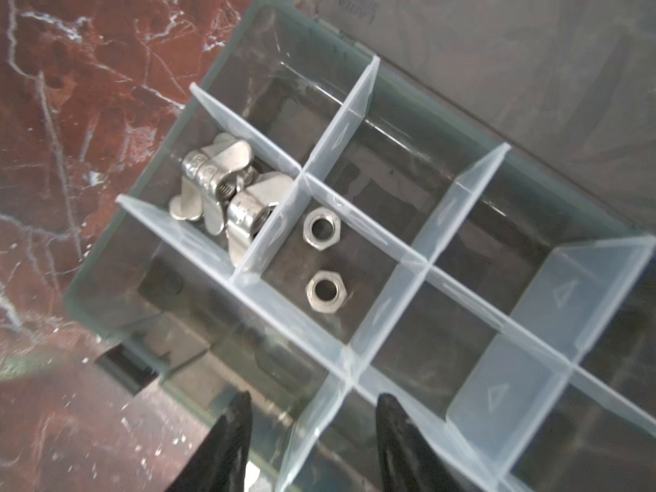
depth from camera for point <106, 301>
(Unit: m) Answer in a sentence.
Point <106, 301> appears at a camera distance of 0.160 m.
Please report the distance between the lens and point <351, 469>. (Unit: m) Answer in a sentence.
In camera coordinates, point <351, 469> has a depth of 0.181 m.
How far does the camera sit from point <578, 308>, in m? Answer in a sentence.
The estimated depth of point <578, 308> from the camera is 0.141 m.
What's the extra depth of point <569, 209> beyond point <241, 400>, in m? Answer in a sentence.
The offset in depth of point <569, 209> relative to point <241, 400> is 0.066 m.
